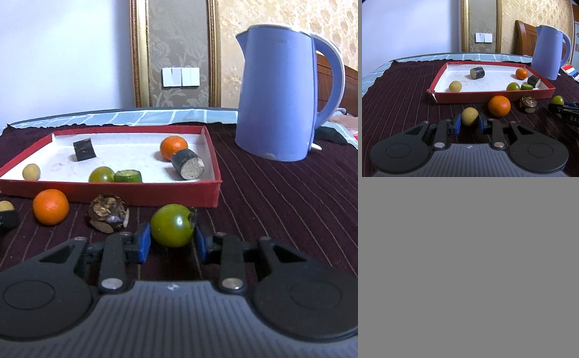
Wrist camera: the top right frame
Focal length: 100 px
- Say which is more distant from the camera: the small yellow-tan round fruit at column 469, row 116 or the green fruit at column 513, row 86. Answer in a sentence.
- Checking the small yellow-tan round fruit at column 469, row 116 against the green fruit at column 513, row 86, the farther from the camera turns out to be the green fruit.
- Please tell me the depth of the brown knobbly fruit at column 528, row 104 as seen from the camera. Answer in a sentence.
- From the viewpoint of this photo, the brown knobbly fruit at column 528, row 104 is 18.3 cm away.
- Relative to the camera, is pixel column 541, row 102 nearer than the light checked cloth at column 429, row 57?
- Yes.
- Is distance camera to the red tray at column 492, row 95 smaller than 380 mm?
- Yes.
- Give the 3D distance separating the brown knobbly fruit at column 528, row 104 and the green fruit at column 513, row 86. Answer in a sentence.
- Taking depth into account, the brown knobbly fruit at column 528, row 104 and the green fruit at column 513, row 86 are 5.5 cm apart.
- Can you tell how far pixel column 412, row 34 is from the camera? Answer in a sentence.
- Looking through the camera, pixel column 412, row 34 is about 72.6 cm away.
